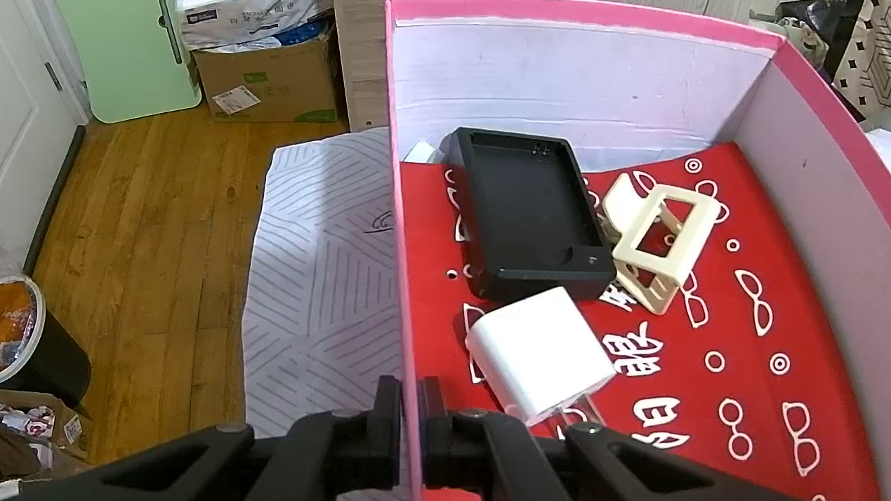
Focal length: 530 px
(1) I'm about to grab the white charger block at (540,356). How wide is it (millimeters)?
Solution: 40
(2) Can you tell how far the black tray at (526,212) is from the camera (millimeters)?
Solution: 216
